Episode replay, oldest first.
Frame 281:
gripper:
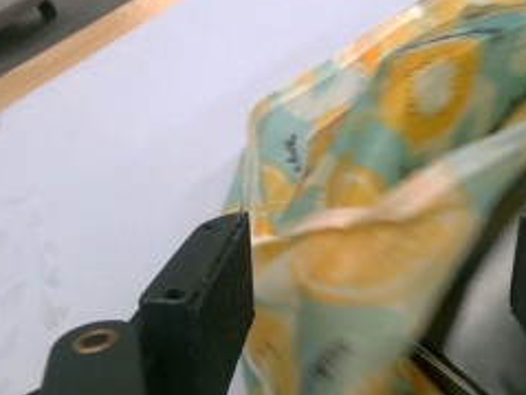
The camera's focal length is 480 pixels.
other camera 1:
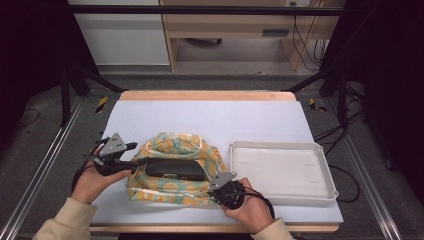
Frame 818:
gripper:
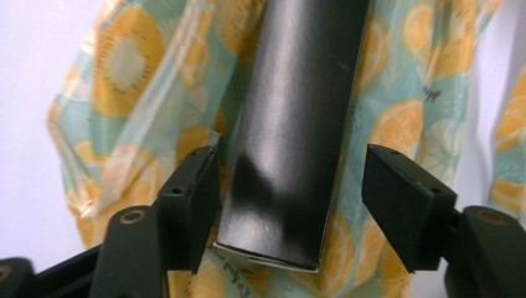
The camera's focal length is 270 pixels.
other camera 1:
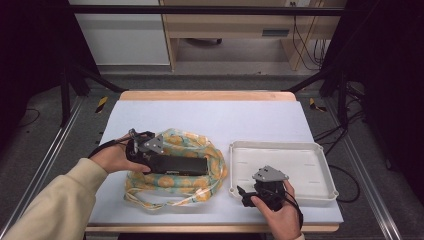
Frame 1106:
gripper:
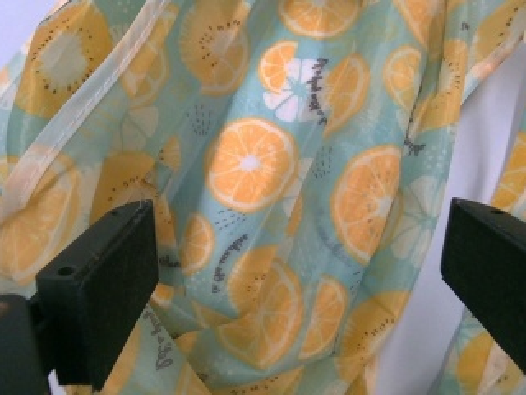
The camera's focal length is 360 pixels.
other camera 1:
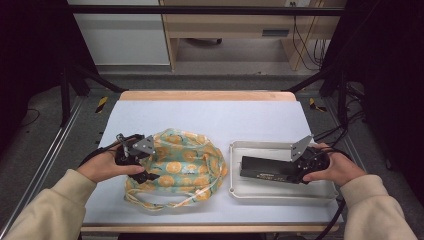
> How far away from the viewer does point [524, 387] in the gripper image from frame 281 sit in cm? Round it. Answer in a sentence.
The camera is 11 cm from point [524, 387] in the gripper image from frame 281.
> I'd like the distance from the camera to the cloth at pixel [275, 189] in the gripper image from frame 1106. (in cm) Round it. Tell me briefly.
19 cm, roughly.
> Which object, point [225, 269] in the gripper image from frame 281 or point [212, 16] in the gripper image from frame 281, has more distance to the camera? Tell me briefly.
Point [212, 16] in the gripper image from frame 281, I'd say.
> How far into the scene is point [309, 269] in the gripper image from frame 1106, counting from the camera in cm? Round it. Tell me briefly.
Depth: 15 cm.
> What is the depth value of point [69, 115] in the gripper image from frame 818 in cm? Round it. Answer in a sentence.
The depth is 17 cm.
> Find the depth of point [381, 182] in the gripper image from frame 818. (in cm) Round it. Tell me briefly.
About 9 cm from the camera.
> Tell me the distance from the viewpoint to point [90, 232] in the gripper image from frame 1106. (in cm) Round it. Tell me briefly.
Depth: 8 cm.
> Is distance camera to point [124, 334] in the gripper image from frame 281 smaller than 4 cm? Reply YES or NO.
NO.
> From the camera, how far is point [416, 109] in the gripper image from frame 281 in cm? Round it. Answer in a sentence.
It's 18 cm away.
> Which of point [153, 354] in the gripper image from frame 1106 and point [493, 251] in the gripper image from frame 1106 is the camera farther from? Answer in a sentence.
Point [153, 354] in the gripper image from frame 1106 sits farther back.
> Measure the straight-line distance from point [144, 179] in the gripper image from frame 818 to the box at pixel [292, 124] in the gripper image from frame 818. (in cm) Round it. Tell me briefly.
approx 6 cm
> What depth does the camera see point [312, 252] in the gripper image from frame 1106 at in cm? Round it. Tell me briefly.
Roughly 15 cm.
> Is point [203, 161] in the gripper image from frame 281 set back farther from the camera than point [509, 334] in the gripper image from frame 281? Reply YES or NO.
YES.
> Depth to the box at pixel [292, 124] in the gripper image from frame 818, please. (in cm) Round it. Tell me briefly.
Somewhere near 11 cm.
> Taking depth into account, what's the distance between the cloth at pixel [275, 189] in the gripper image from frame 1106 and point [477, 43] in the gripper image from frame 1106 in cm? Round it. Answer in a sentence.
I'd say 12 cm.
